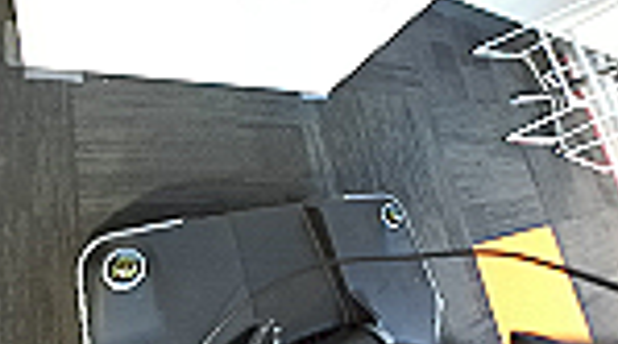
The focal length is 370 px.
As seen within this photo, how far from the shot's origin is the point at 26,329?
67.6 cm

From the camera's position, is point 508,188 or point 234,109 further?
point 508,188

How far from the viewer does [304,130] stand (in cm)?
115.6

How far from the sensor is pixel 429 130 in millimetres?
1475

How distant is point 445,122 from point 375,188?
551 mm

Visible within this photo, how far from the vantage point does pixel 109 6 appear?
0.704 m

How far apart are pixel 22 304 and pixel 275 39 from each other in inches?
29.53

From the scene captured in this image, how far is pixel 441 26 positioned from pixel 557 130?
0.920 m

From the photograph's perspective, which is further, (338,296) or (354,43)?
(354,43)

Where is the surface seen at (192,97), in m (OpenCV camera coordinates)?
(-0.305, -0.197, 0.994)

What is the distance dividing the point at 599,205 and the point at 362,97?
1658 mm

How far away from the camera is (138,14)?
0.740m

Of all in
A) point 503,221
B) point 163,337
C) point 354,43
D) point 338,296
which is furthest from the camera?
point 503,221

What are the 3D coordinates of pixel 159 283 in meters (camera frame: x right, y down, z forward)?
(-0.219, 0.165, 0.548)

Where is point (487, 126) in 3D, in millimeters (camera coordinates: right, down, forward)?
(828, -211, 1705)

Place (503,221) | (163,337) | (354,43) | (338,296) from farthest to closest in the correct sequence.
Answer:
(503,221) → (354,43) → (338,296) → (163,337)

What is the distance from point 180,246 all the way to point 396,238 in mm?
464

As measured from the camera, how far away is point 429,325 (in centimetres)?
75.5

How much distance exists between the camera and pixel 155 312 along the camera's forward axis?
52.7cm

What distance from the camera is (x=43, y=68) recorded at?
0.824m

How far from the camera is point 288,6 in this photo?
31.58 inches

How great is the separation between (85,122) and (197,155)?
25.0cm

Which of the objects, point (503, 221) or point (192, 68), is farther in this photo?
point (503, 221)
